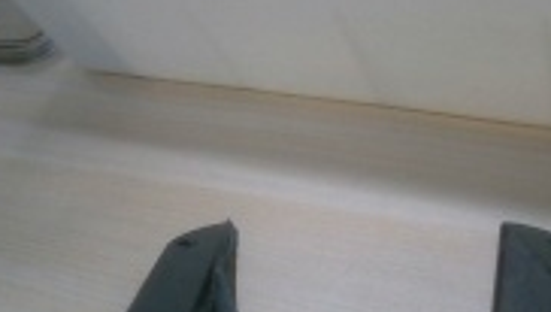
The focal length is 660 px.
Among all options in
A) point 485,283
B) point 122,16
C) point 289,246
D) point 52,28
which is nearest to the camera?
point 485,283

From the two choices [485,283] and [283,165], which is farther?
[283,165]

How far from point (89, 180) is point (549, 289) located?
206 mm

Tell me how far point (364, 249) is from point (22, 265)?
0.13 m

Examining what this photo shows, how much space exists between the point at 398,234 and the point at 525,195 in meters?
0.04

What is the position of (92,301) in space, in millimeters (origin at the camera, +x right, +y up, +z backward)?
(-62, -49, -220)

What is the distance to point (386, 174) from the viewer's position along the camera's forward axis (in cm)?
20.3

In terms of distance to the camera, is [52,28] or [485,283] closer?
[485,283]

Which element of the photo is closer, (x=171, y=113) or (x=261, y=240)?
(x=261, y=240)

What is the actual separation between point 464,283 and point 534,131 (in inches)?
2.04

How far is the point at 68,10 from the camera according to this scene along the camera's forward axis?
256 millimetres

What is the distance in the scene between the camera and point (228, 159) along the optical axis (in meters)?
0.23

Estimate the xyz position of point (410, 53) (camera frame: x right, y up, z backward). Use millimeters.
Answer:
(37, 28, -183)

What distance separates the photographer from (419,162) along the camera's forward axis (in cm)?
20.1

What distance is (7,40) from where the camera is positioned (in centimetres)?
33.9

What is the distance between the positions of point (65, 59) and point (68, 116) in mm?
41

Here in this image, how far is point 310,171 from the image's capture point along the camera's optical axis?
0.22m

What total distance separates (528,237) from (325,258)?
4.05 inches

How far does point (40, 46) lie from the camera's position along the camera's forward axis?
0.33 m

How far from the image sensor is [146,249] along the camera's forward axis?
0.736 ft

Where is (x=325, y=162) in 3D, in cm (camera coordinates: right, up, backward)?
(1.7, -0.2, -21.6)

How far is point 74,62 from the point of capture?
1.028 feet

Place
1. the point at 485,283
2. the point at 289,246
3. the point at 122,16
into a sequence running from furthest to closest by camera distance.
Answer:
the point at 122,16, the point at 289,246, the point at 485,283
